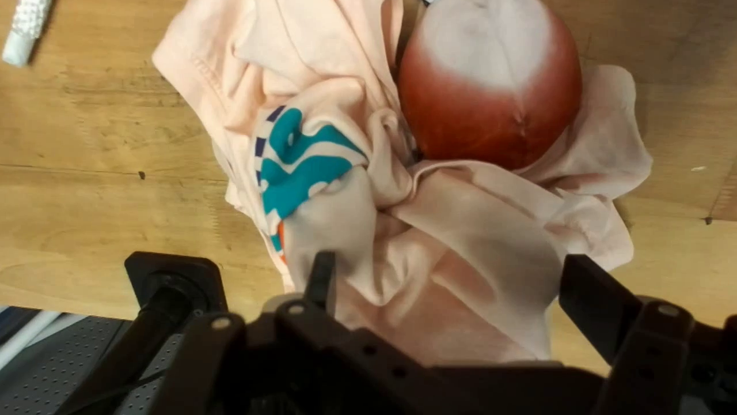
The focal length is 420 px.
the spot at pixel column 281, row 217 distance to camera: 170 mm
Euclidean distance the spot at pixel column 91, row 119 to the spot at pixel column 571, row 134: 290 mm
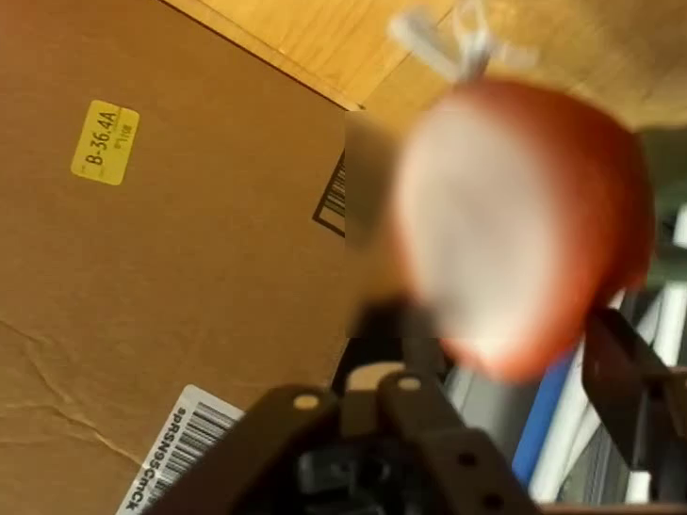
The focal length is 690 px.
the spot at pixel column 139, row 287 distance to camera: 352 mm
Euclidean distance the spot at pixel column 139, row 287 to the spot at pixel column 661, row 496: 281 mm
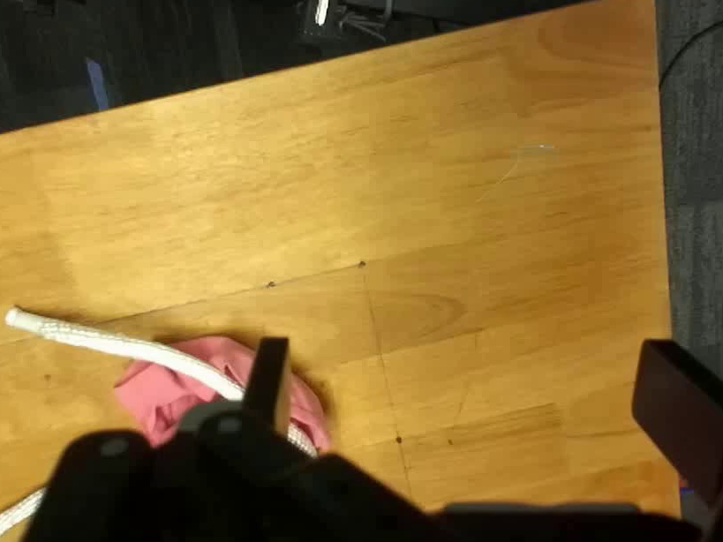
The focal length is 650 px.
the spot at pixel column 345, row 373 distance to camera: 498 mm
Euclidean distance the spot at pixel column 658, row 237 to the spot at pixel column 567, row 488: 224 mm
